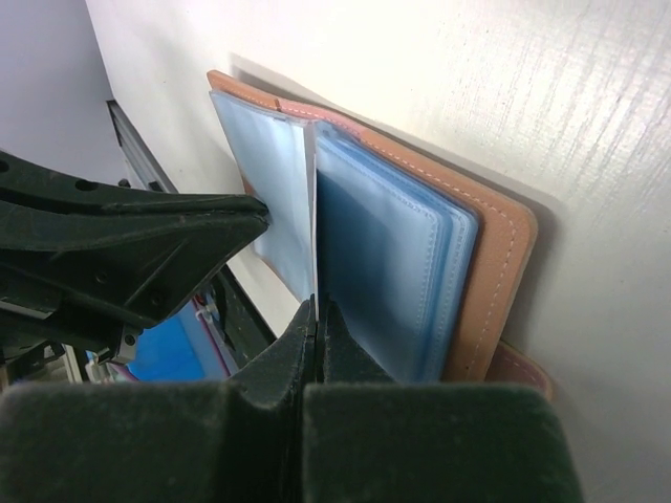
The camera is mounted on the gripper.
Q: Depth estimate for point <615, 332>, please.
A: I'd estimate 8.0 cm.
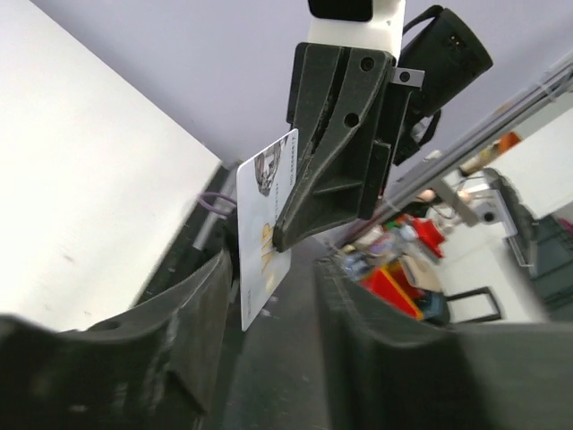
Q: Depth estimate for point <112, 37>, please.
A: I'd estimate 64.6 cm.
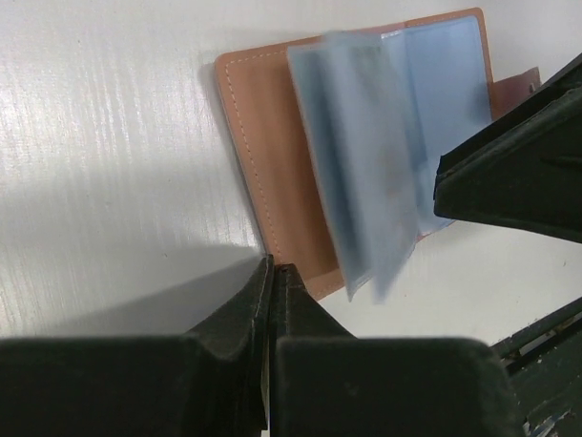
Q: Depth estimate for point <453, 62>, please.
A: I'd estimate 18.5 cm.
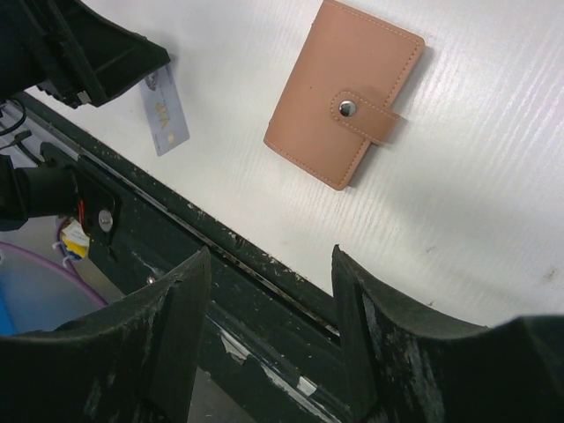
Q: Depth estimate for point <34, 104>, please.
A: I'd estimate 51.2 cm.
